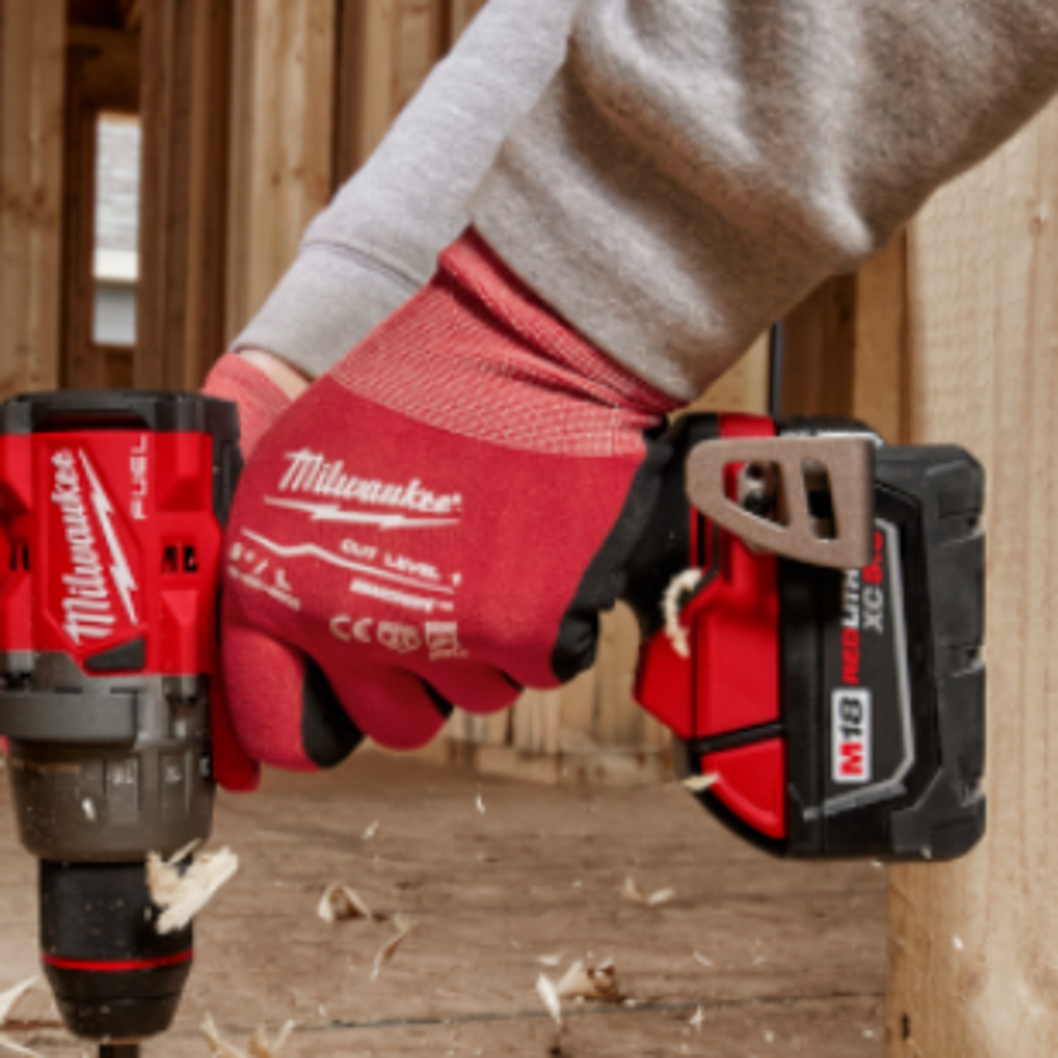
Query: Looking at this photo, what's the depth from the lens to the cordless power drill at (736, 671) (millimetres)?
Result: about 602 mm
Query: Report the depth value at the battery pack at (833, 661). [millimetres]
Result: about 596 mm
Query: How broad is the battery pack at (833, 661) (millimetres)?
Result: about 75 mm
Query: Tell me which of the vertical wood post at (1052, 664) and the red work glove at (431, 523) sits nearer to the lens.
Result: the red work glove
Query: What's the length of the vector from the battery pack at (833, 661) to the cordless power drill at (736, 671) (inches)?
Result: about 0.8 in
